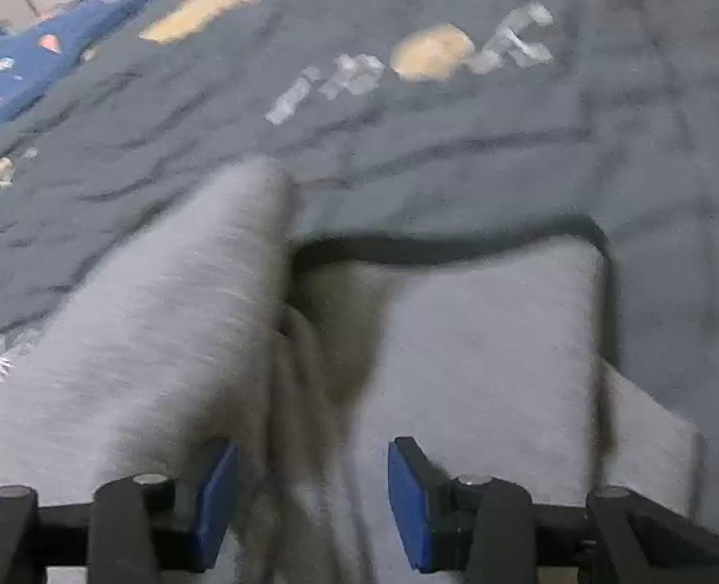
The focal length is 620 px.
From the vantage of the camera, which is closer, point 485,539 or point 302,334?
point 485,539

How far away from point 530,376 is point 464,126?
0.199 metres

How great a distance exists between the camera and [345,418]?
0.200 metres

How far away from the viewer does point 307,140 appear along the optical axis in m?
0.398

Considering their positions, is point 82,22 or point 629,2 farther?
point 82,22

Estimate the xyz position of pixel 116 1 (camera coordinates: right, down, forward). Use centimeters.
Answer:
(-51.8, -63.7, 119.3)

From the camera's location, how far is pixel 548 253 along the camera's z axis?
0.221m

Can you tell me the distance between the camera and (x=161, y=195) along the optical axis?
0.423 metres

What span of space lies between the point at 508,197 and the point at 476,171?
0.099 ft

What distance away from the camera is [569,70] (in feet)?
1.127

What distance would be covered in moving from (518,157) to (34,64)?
1072 millimetres

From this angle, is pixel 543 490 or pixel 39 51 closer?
pixel 543 490

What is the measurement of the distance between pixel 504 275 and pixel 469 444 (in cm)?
7.3

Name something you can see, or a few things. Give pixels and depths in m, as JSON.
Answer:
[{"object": "blue cloth", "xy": [16, 75], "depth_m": 1.010}, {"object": "grey garment", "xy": [185, 329], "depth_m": 0.164}]

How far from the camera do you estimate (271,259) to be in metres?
0.198

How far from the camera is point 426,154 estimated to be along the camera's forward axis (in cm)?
34.0

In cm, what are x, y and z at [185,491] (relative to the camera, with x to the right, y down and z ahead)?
(-2.9, 3.3, 9.9)

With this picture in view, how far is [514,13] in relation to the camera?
419 mm
